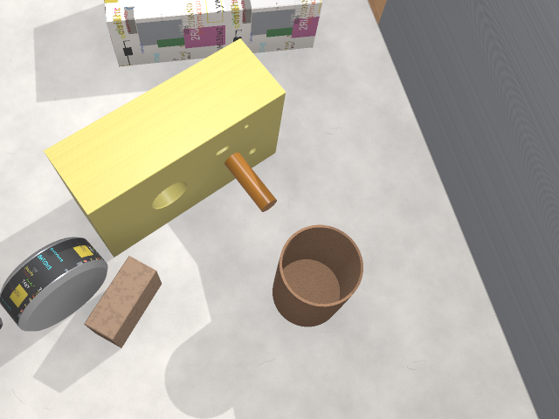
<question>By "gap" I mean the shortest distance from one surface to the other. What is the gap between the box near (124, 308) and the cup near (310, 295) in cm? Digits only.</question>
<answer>10.2</answer>
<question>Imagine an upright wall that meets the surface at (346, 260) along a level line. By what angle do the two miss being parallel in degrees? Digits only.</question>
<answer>1</answer>
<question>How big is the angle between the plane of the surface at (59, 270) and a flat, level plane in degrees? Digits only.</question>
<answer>15</answer>
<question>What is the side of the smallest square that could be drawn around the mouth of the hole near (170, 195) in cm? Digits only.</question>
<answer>3.7</answer>
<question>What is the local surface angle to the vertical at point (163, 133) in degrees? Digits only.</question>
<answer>90</answer>
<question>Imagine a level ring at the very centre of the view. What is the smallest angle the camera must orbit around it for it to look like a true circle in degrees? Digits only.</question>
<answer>22</answer>
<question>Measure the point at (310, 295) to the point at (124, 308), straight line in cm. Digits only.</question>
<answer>16.8</answer>
